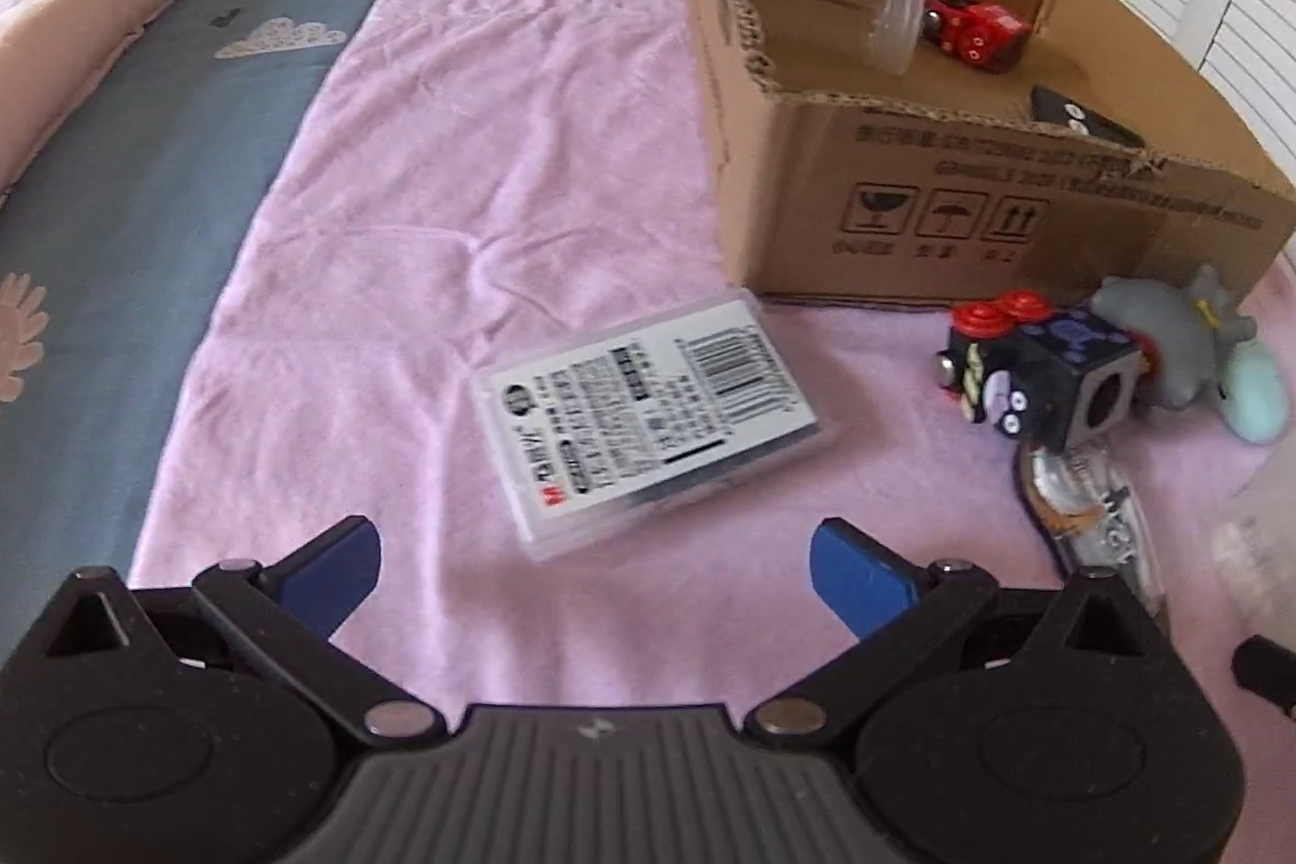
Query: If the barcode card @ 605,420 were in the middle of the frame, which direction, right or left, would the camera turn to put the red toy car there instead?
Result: right
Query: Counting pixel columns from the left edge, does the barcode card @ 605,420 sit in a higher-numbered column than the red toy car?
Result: no
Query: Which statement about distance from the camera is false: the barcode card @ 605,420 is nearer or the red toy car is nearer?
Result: the red toy car is nearer
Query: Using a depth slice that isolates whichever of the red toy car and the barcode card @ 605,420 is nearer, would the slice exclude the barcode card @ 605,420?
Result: no
